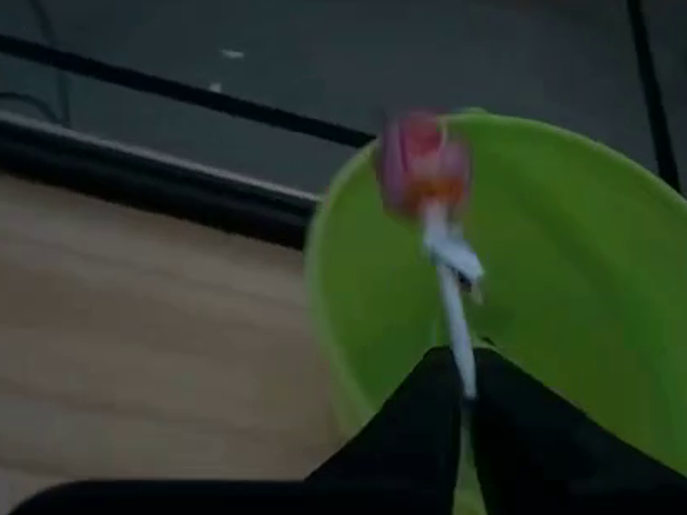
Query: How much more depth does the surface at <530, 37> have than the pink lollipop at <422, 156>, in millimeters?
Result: Close to 1945 millimetres.
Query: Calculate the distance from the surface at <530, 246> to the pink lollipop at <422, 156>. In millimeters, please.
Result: It comes to 133 millimetres.
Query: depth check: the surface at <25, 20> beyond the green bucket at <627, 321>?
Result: Yes
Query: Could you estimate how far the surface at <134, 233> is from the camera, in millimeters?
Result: About 288 millimetres.
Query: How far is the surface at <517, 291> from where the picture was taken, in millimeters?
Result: 231 millimetres.
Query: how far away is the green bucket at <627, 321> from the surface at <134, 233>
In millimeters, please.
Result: approx 236 millimetres
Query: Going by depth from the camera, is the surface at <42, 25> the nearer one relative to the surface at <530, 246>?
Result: No
